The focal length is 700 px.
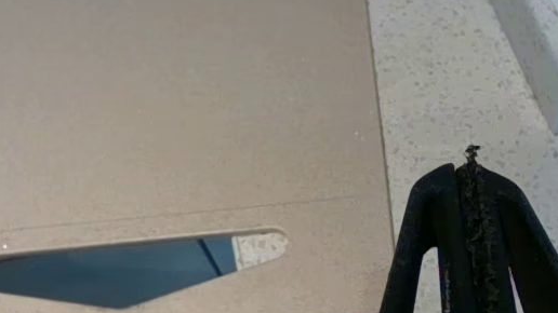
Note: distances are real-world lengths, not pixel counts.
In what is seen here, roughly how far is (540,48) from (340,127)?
0.108 metres

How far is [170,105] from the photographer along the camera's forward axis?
0.387 m

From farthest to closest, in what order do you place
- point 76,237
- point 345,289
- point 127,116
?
point 127,116 → point 76,237 → point 345,289

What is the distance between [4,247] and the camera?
35.4 cm

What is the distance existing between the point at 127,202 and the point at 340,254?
0.109m

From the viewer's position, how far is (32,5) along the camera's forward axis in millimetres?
442

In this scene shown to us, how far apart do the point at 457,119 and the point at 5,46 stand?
255mm

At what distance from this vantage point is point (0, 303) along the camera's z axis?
337 mm

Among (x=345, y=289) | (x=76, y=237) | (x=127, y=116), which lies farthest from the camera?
(x=127, y=116)

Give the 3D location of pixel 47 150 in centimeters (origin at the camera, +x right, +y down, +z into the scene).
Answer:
(-11.6, -0.2, 38.3)

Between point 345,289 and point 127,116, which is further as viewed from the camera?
point 127,116

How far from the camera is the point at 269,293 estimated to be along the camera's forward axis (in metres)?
0.318

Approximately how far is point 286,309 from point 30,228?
133 millimetres

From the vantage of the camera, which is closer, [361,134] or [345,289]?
[345,289]

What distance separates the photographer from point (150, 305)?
323 mm

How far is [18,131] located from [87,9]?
8.7cm

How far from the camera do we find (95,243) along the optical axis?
347 millimetres

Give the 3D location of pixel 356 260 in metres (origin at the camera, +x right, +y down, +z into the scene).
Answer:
(0.036, 0.049, 0.320)

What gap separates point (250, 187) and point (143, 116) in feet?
0.245

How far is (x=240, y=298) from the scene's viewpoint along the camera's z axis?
31.8 centimetres

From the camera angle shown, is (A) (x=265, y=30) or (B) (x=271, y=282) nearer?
(B) (x=271, y=282)

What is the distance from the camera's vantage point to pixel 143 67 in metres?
0.405

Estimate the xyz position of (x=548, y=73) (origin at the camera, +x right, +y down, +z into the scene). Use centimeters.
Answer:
(13.3, -4.1, 33.3)
